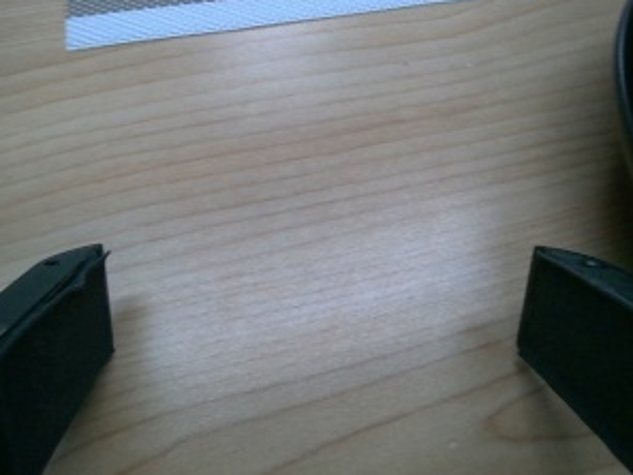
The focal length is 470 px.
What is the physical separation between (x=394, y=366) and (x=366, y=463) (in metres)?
0.020

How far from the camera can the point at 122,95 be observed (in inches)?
4.97

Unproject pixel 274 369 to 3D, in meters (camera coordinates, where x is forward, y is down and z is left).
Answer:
(0.097, 0.028, 0.009)

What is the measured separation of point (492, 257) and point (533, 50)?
7.7 centimetres

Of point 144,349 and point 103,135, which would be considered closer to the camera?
point 144,349

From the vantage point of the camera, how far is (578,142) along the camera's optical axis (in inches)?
5.33

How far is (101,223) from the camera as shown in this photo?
0.108 metres

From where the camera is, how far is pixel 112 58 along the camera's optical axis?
0.132 meters

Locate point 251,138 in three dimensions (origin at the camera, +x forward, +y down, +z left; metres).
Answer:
(0.124, -0.027, 0.018)

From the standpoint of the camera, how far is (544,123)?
0.137m

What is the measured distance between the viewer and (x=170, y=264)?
0.105 m

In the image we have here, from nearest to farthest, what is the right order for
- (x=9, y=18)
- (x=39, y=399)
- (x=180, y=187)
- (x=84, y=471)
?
(x=39, y=399) < (x=84, y=471) < (x=180, y=187) < (x=9, y=18)

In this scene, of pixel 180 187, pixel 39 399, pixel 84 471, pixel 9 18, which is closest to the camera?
pixel 39 399

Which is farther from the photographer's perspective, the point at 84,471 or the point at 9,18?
the point at 9,18

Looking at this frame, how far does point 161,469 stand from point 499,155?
0.369 ft

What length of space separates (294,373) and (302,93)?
7.9 cm

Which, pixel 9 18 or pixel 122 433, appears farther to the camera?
pixel 9 18

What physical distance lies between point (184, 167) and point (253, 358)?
0.052 meters

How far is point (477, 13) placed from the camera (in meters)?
0.157

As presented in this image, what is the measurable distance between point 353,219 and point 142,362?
0.059m

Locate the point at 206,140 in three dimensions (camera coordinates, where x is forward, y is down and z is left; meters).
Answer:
(0.122, -0.026, 0.030)

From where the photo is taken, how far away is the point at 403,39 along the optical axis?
148 millimetres

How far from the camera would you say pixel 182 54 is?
0.136 m
